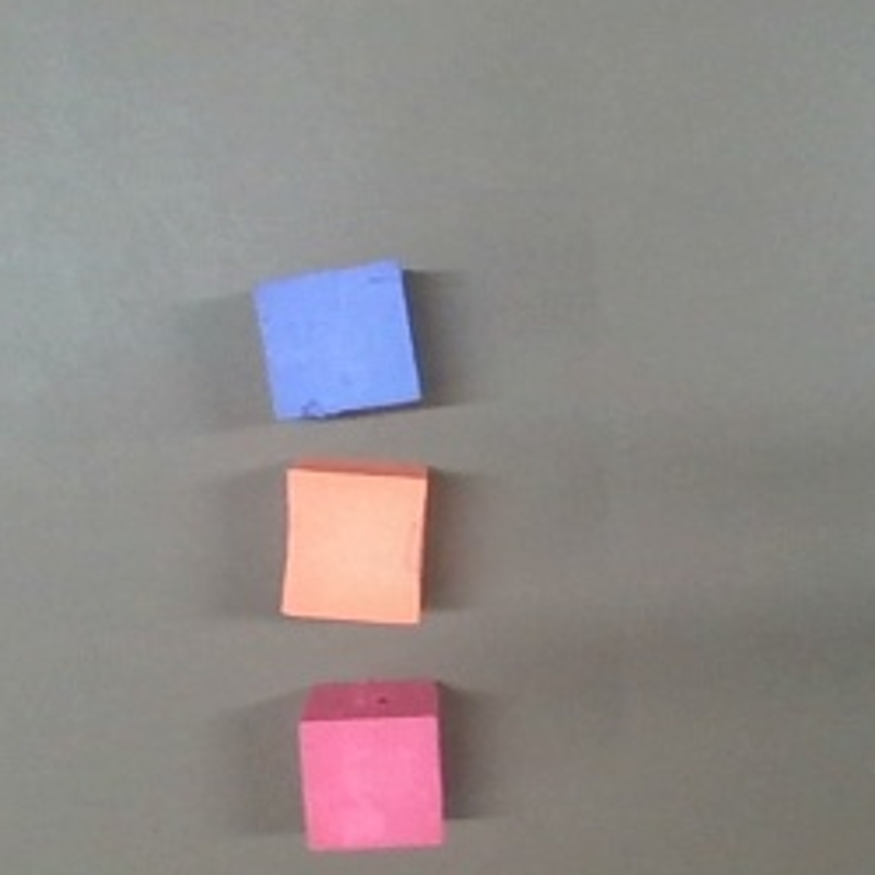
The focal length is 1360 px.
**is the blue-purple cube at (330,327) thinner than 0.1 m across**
yes

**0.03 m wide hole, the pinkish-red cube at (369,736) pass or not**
no

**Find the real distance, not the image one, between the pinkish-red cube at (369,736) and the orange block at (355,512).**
I get 0.098 m.

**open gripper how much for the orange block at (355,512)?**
0.057 m

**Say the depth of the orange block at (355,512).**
0.579 m or so.

